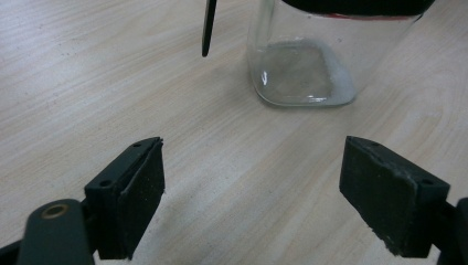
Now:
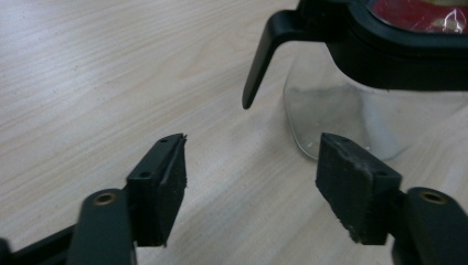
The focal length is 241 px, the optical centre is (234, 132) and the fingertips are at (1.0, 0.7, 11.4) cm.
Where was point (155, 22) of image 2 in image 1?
out of view
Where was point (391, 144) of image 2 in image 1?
[349, 88]
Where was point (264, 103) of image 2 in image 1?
[228, 56]
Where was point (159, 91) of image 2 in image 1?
[125, 46]
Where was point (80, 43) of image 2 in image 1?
[46, 3]
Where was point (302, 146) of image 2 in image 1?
[263, 94]
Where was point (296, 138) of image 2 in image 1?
[257, 88]
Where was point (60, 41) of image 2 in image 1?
[25, 1]
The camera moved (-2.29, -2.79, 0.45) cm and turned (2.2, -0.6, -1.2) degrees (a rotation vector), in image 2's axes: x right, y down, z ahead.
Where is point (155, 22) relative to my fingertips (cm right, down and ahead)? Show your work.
Match in image 1: out of view, so can't triangulate
Estimated depth ≈ 22.2 cm
Right of the camera = (x - centre x) · depth / focal length = (155 - 234) · 22.2 / 241 = -7.3 cm
Down from the camera = (y - centre y) · depth / focal length = (22 - 132) · 22.2 / 241 = -10.1 cm
From the fingertips = (right, down, depth) - fingertips = (-7.3, -10.1, 22.2) - (1.0, 0.7, 11.4) = (-8.3, -10.8, 10.8) cm
Would closing now pinch that exact spot? no
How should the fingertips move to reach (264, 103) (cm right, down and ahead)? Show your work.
Match in image 1: (228, 56)
Lens distortion: small
Corrected for the turn = (228, 56) rotated by (-2.2, 0.6, 1.2) degrees = (232, 66)
Parallax in y = 66 - 103 = -37 px
Pixels from centre = 66 - 132 = -66 px
Depth = (focal length · move down - pixels from centre · move ahead) / parallax = (241 · (-2.79) - (-66) · 0.45) / (-37) = (-672.39 - (-29.7)) / (-37) = -642.69 / (-37) = 17.4 cm
Right of the camera = (x - centre x) · depth / focal length = (264 - 234) · 17.4 / 241 = 2.2 cm
Down from the camera = (y - centre y) · depth / focal length = (103 - 132) · 17.4 / 241 = -2.1 cm
From the fingertips = (right, down, depth) - fingertips = (2.2, -2.1, 17.4) - (1.0, 0.7, 11.4) = (1.2, -2.8, 6.0) cm
Would closing now pinch that exact spot? no
